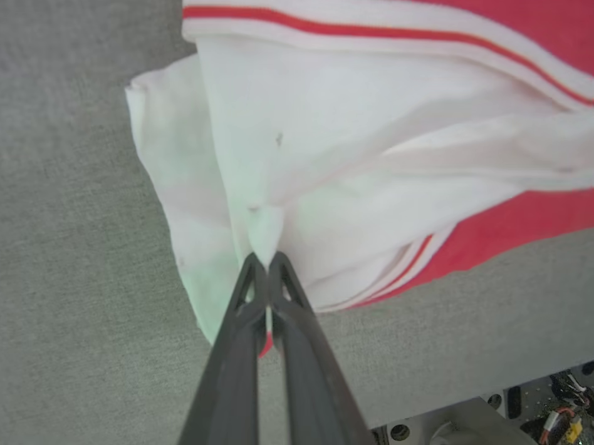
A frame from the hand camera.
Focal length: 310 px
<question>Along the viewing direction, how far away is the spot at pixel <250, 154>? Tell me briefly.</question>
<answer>4.6 inches, roughly.</answer>
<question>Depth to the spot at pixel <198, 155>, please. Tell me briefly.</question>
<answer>4.7 inches from the camera.</answer>
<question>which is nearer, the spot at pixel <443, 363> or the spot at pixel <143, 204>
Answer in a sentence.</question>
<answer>The spot at pixel <143, 204> is the nearer one.</answer>
